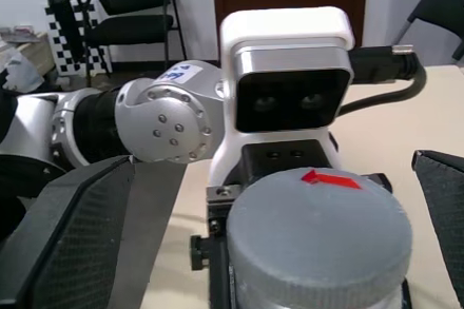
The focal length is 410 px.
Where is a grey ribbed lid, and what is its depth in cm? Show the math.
Position in the image: (320, 247)
Edges: (229, 240), (410, 240)
Size in the image = 410 - 229 = 181 px
Actual size ~ 4.2 cm
Distance = focal length * actual size / size in the image = 410 * 4.2 / 181 = 9.5 cm
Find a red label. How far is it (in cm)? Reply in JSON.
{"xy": [312, 177], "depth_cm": 12.1}
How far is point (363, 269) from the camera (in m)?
0.087
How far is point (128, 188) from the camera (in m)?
0.096
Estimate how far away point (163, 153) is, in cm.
26.6
